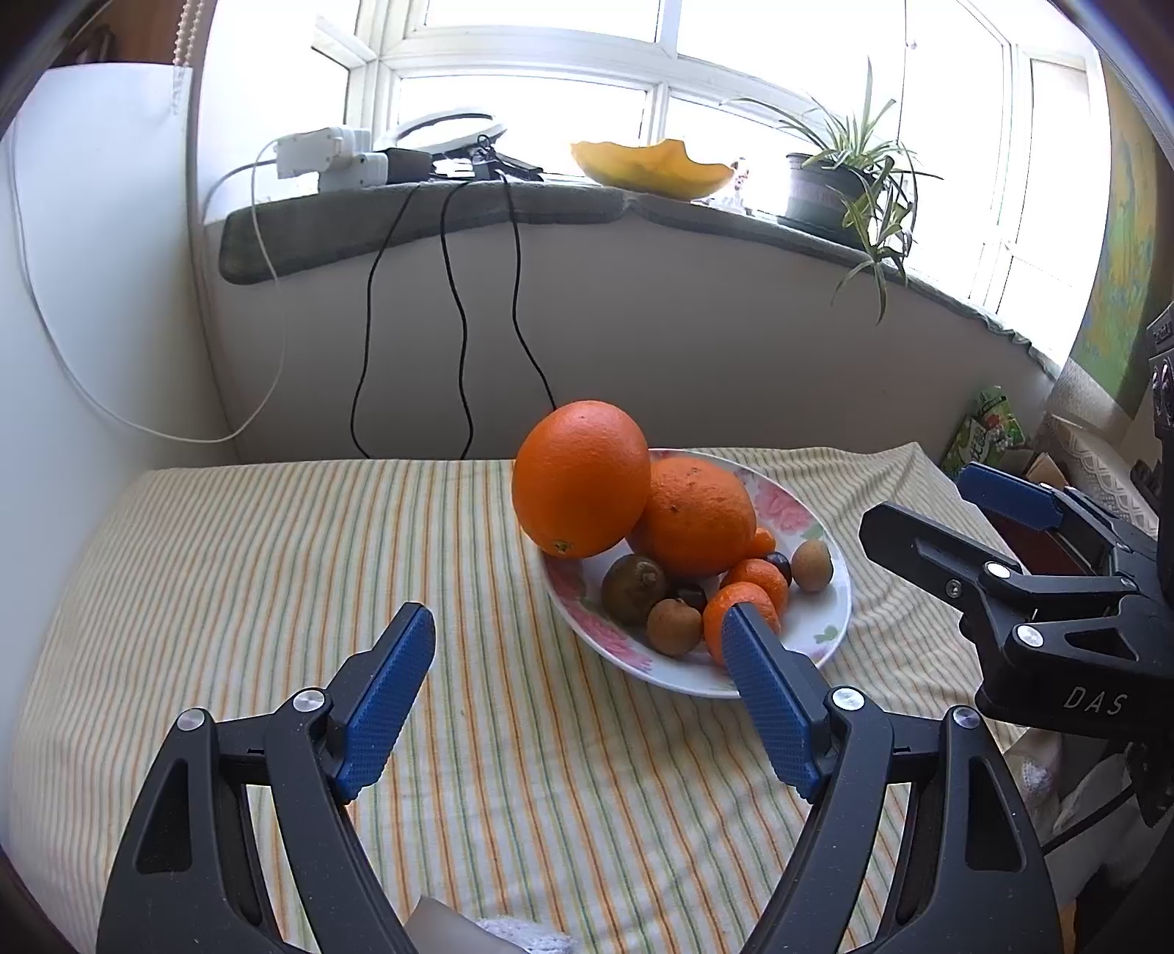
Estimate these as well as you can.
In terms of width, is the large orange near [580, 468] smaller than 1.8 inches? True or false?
false

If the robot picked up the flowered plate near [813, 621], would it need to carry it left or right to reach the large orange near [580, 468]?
left

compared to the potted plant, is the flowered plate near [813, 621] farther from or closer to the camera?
closer

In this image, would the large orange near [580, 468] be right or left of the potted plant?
left

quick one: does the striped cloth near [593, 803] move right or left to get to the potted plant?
right

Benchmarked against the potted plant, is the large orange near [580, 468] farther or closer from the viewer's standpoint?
closer

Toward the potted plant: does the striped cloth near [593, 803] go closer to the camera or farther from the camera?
farther

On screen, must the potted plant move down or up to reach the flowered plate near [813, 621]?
down

